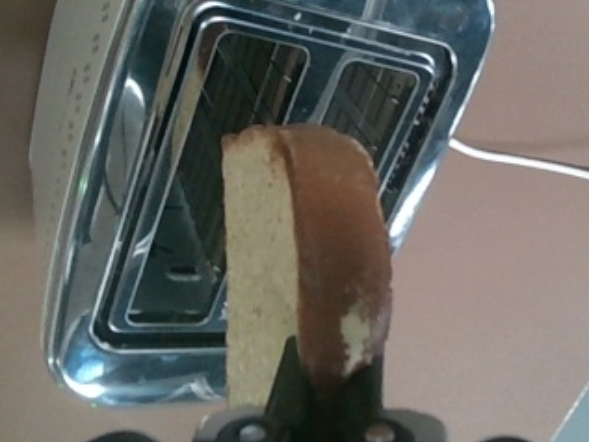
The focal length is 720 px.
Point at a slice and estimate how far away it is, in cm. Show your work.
Pixel: (298, 257)
Edge pixels: (304, 123), (311, 381)
Apparent span = sqrt((311 - 304)^2 + (381 - 123)^2) = 258 px
Physical span ≈ 5.6 cm
Distance = focal length * physical span / apparent span = 720 * 5.6 / 258 = 15.6 cm
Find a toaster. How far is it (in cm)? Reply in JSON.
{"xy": [261, 71], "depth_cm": 27.8}
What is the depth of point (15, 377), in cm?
52.0
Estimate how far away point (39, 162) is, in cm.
38.2
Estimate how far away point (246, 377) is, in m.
0.184
